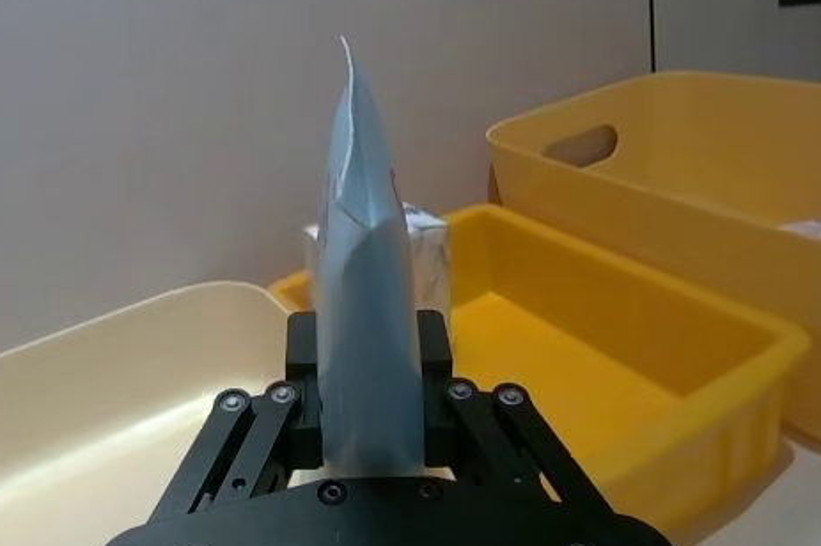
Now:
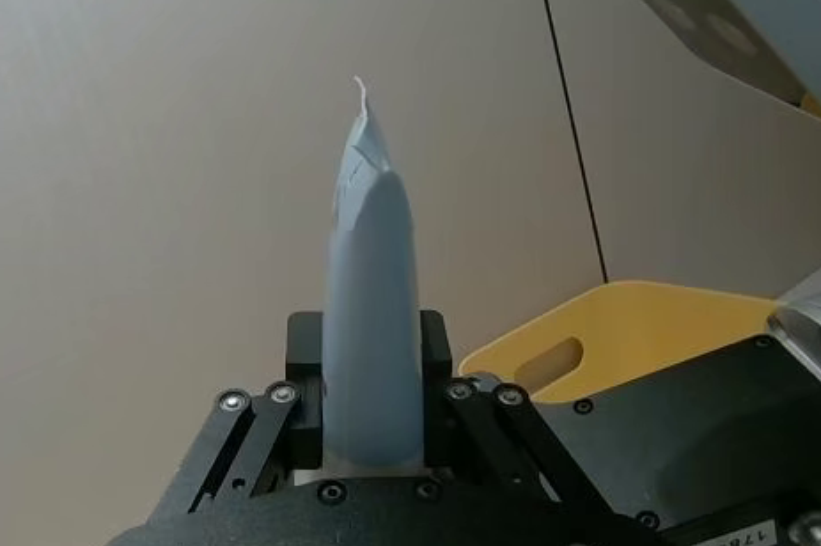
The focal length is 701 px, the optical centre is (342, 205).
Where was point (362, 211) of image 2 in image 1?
moved
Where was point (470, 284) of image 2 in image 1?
[510, 46]
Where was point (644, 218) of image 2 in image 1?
[706, 11]
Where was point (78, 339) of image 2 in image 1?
[86, 27]
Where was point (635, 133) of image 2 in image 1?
out of view
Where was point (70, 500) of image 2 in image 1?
[72, 197]
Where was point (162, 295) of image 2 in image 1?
out of view
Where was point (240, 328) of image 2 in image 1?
[259, 47]
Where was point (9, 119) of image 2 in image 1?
out of view
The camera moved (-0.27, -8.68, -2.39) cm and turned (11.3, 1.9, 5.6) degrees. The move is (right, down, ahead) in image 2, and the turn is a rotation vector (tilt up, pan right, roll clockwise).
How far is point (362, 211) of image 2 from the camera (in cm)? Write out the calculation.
In image 1: it moved, so can't triangulate
Depth by eye ~ 13.4 cm
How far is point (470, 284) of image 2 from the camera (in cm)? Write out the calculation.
In image 1: (510, 46)
Lens distortion: small
Without the rotation = (510, 46) rotated by (-11.3, -1.9, -5.6) degrees = (472, 173)
Shift in y = 173 - 284 = -111 px
Pixels from centre = 173 - 205 = -32 px
Depth = (focal length * move down - pixels from centre * move ahead) / shift = (701 * (-8.68) - (-32) * (-2.39)) / (-111) = (-6084.68 - 76.48) / (-111) = -6161.16 / (-111) = 55.5 cm
